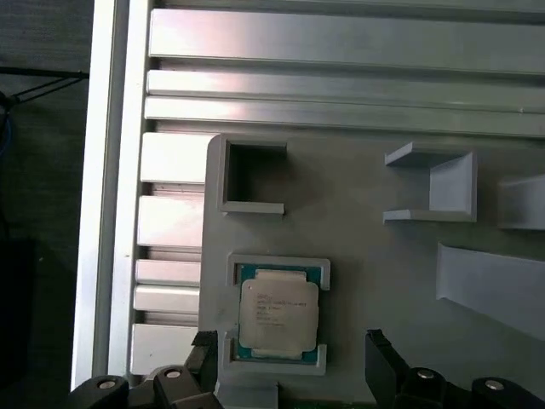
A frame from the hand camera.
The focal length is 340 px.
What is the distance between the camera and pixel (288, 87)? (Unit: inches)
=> 8.4 inches
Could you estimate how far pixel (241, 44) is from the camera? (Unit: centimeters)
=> 21.4 centimeters
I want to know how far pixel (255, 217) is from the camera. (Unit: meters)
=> 0.204 meters
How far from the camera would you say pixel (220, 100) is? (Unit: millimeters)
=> 214 millimeters
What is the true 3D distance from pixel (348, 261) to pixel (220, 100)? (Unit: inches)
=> 5.0 inches
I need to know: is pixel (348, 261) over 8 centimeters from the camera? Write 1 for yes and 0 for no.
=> 1
